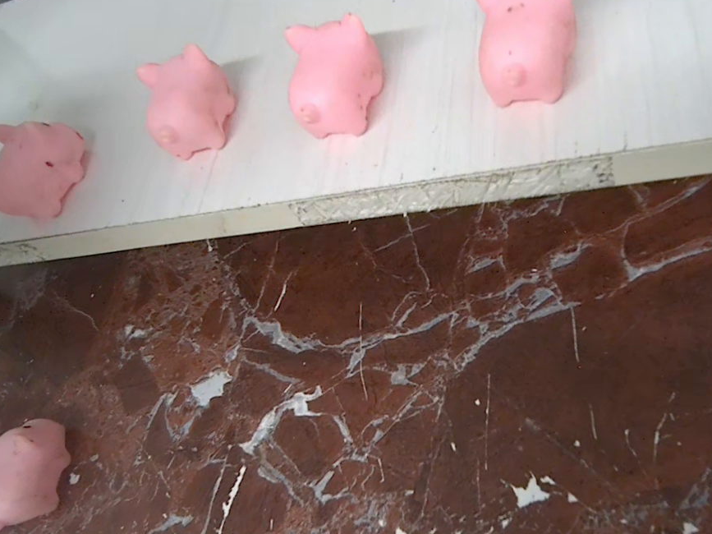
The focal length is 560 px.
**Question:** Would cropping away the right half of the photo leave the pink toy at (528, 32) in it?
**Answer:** no

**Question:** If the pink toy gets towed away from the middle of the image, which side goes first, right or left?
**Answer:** right

